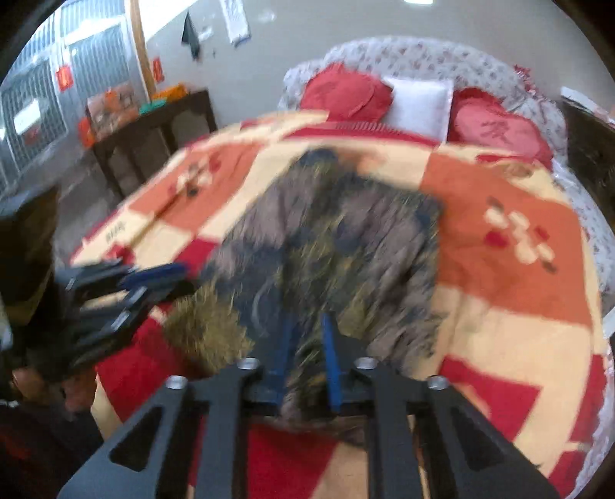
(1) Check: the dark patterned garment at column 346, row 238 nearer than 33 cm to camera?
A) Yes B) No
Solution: A
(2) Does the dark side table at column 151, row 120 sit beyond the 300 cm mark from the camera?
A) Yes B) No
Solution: B
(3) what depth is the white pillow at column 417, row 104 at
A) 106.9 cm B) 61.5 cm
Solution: B
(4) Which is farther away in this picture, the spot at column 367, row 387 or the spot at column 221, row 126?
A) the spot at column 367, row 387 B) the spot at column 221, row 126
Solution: B
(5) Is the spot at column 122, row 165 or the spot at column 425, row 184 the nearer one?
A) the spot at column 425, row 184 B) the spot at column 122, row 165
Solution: A
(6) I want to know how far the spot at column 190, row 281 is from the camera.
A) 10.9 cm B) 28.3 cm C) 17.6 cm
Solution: C
